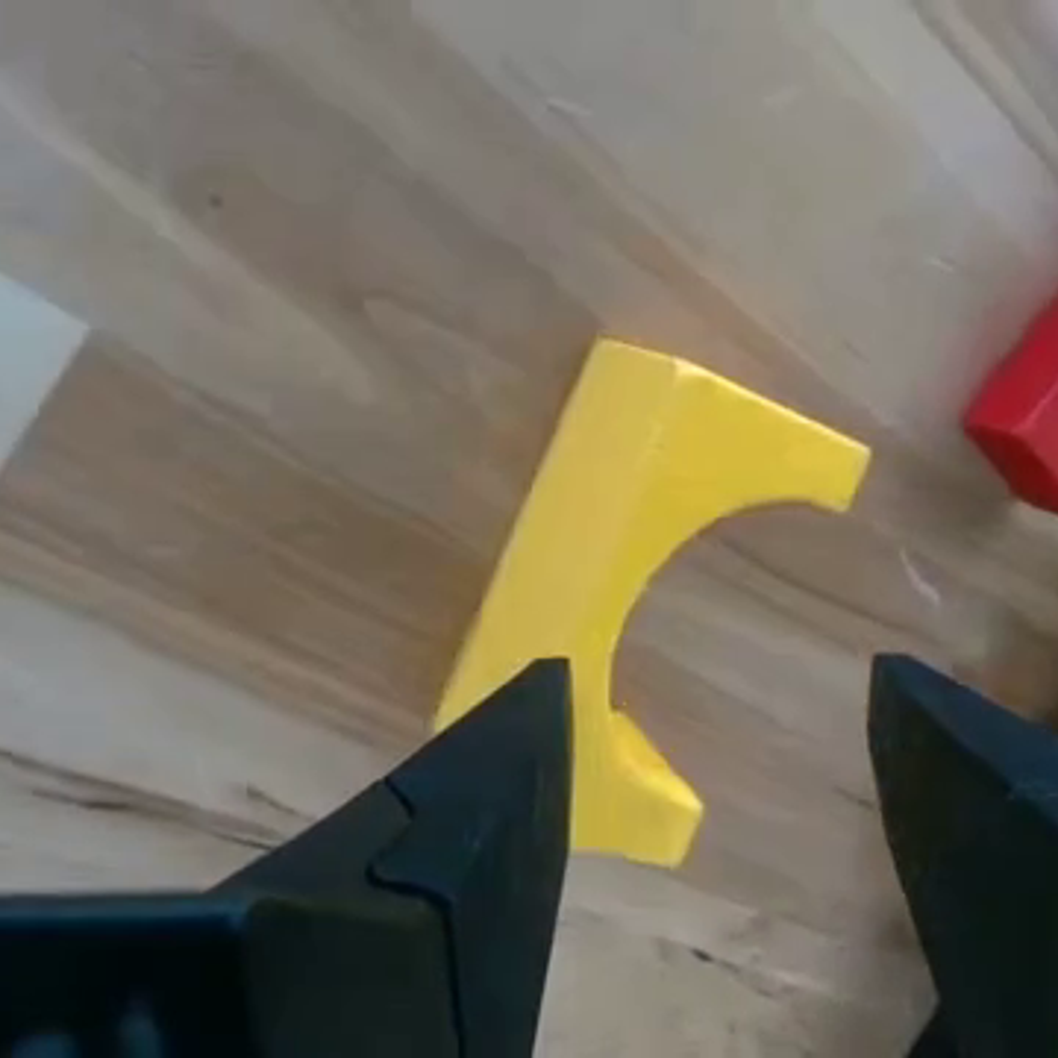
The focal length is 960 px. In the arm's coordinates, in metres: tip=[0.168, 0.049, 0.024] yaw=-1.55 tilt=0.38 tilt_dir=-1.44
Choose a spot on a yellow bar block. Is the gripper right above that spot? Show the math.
Yellow bar block: at (677, 451)
Spot straight below the gripper: (605, 565)
Offset right in the image: about 0.000 m
Offset up in the image: about 0.025 m
Image right, in the arm's axes = (cos(yaw), sin(yaw)) = (cos(-1.55), sin(-1.55)) = (0.021, -1.000)
Image up, in the arm's axes = (-sin(yaw), cos(yaw)) = (1.000, 0.021)
Move = offset right * image right + offset up * image up = 0.000 * (0.021, -1.000) + 0.025 * (1.000, 0.021) = (0.025, 0.001) m
Target = tip + move = (0.168, 0.049) + (0.025, 0.001) = (0.193, 0.050) m
Length of the move = sqrt(0.025^2 + 0.001^2) = 0.025 m
Lined up (within 0.02 m)? 0.025 >= 0.02, so no
